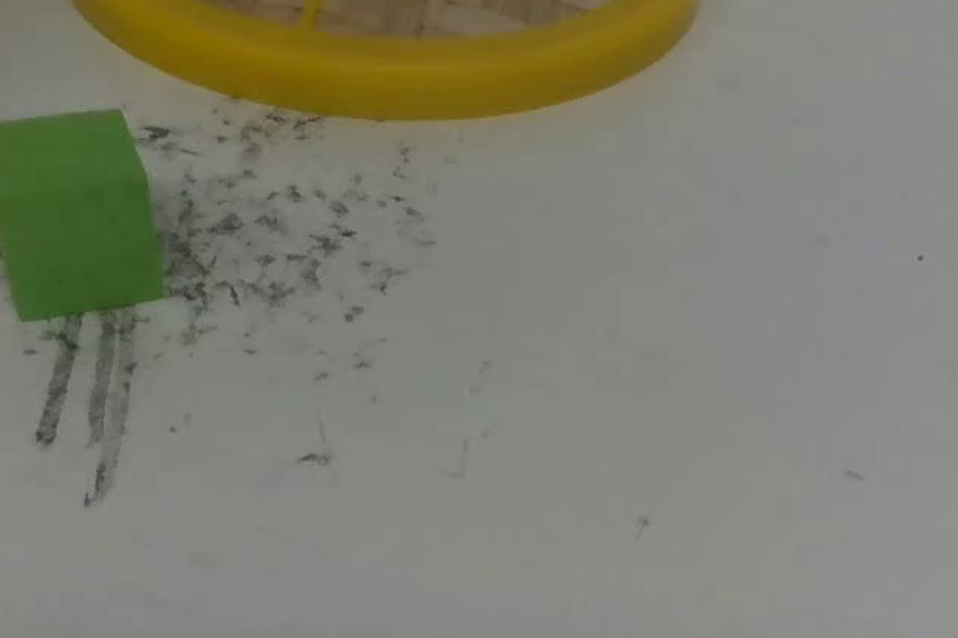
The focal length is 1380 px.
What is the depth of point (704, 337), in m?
0.341
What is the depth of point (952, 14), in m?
0.477
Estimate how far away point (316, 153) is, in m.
0.394
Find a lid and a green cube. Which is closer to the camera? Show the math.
Lid: at (389, 2), depth ~ 43.4 cm
Green cube: at (69, 212), depth ~ 31.7 cm
Comparison: 31.7 < 43.4
Answer: green cube
